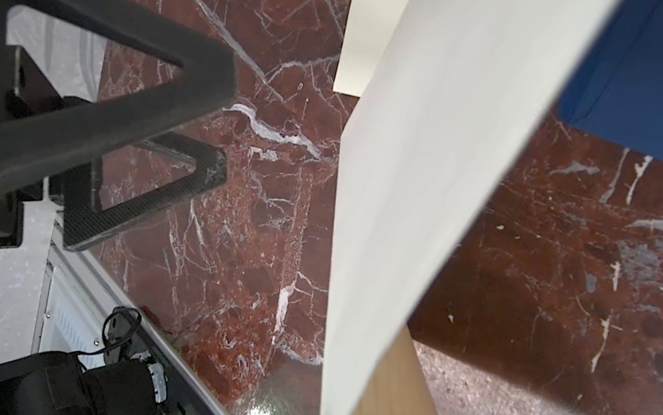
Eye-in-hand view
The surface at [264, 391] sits 39.0cm from the camera.
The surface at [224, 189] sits 42.4cm from the camera.
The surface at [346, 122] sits 33.7cm from the camera.
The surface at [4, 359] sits 69.4cm from the camera.
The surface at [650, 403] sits 22.6cm from the camera.
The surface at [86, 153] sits 11.5cm from the camera.
